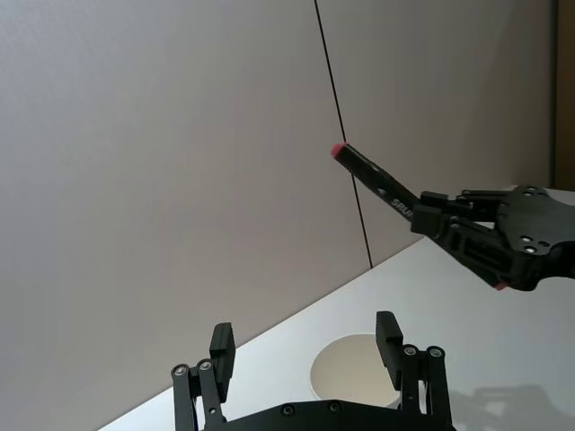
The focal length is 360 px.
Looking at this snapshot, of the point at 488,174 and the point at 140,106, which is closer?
the point at 140,106

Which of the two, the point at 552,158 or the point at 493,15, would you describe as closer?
the point at 493,15

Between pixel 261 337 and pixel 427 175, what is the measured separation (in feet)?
1.41

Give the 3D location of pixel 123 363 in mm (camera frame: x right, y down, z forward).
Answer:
(-220, 204, 467)

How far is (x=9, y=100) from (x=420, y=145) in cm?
61.3

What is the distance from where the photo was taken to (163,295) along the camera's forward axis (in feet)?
1.57

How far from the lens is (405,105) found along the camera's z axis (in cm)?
62.2

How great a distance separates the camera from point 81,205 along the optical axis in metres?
0.41

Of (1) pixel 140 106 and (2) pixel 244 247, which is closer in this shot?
(1) pixel 140 106

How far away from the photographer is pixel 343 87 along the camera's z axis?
0.55m

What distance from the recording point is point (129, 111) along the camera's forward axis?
41.7 cm

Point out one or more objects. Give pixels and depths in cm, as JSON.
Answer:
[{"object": "cup", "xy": [350, 368], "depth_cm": 32.2}]

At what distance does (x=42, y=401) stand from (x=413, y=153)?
0.67 m

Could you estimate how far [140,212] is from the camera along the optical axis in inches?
17.49

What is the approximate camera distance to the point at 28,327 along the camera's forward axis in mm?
406

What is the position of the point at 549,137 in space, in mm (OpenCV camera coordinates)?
(647, -180, 871)

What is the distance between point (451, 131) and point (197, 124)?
499 millimetres

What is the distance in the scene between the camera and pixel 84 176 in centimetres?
40.7
